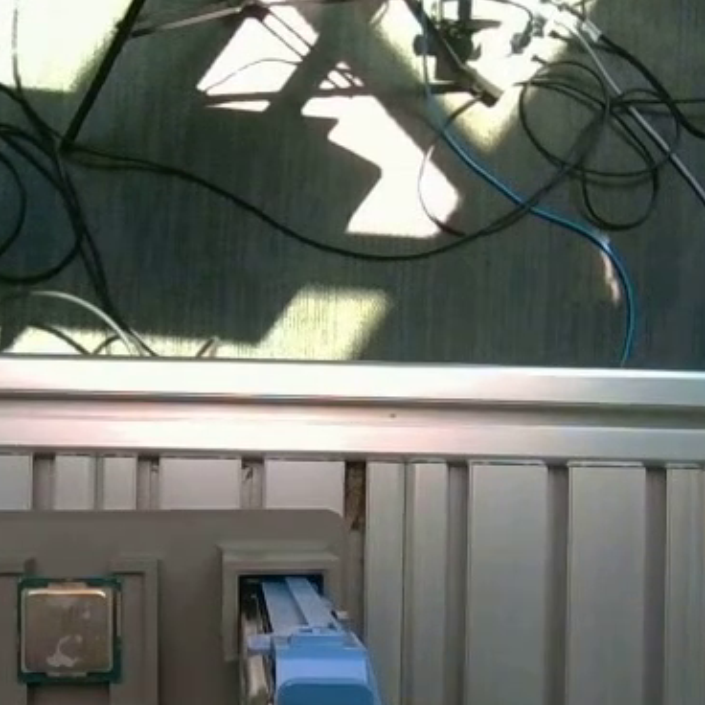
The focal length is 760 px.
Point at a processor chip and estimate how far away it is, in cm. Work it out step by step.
Pixel: (68, 615)
Edge pixels: (68, 579), (68, 681)
Apparent span = 681 - 579 = 102 px
True span ≈ 3.6 cm
Distance = focal length · true span / apparent span = 760 · 3.6 / 102 = 26.8 cm
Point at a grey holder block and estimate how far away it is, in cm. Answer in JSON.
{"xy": [136, 690], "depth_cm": 27.1}
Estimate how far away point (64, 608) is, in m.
0.27
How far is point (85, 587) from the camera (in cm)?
26.8
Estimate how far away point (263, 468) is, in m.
0.29
